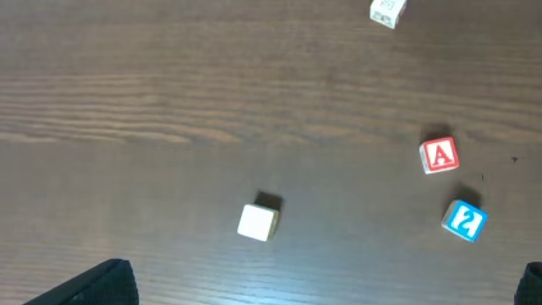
**Can the hand, opened 20 mm, get around the numbered block at (x=464, y=218)? (yes/no)**
No

**Do you know how wide the pale cube at (x=258, y=220) is (millimetres)?**
Approx. 35 mm

**From this vantage point, how far off is the pale cube at (x=258, y=220) (millimetres)?**
Approx. 415 mm

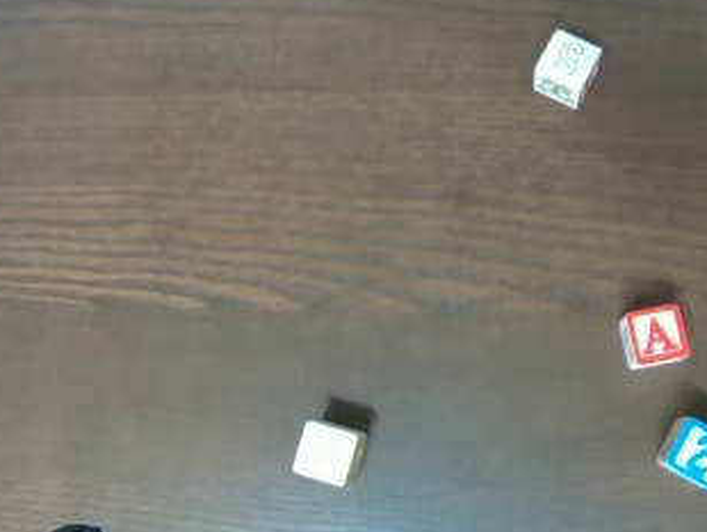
**Can the hand, opened 18 mm, get around the pale block at (x=331, y=444)? (yes/no)**
No

**From this vantage point, how far off is the pale block at (x=331, y=444) (millimetres)?**
Approx. 415 mm

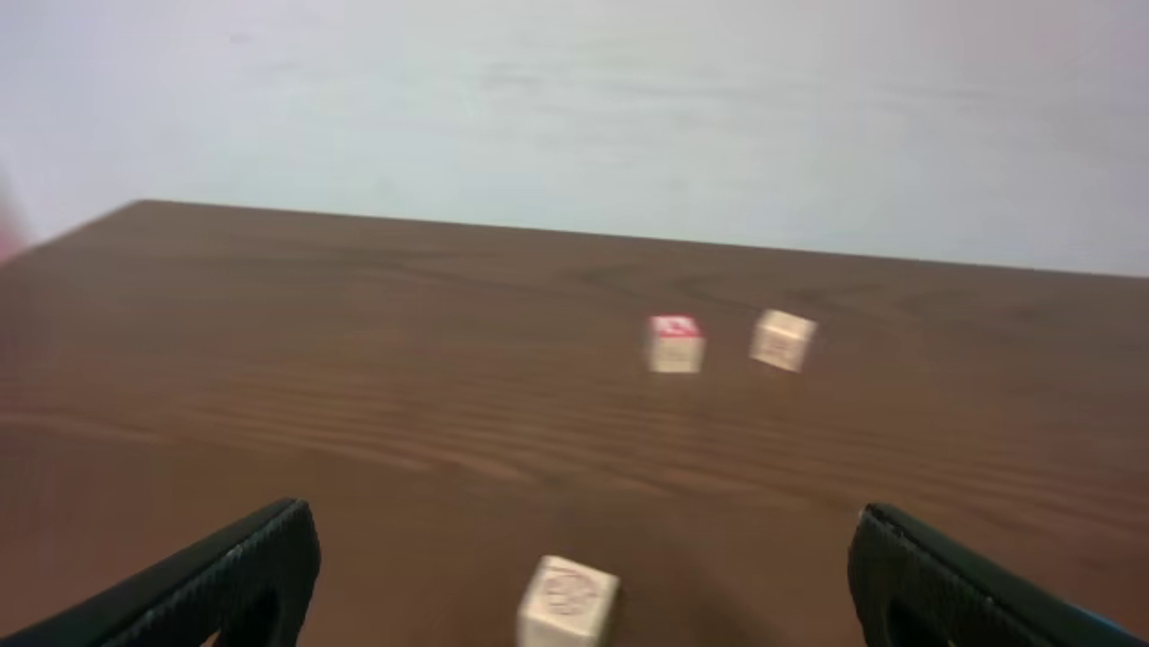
**Can the hand, opened 86 mm, get around the cube at (x=675, y=342)? (yes/no)**
Yes

**From this vantage point, how far off is the cube at (x=675, y=342) (millimetres)?**
Approx. 412 mm

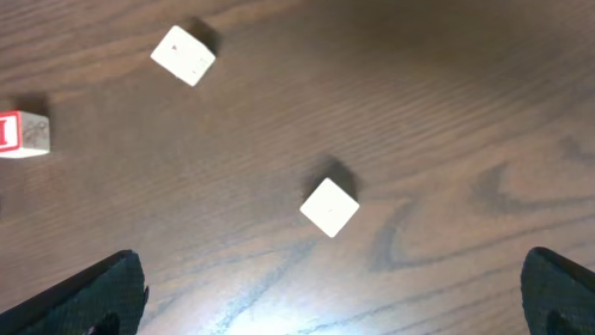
**From this vantage point, how far off is the numbered block at (x=14, y=132) (millimetres)?**
Approx. 282 mm

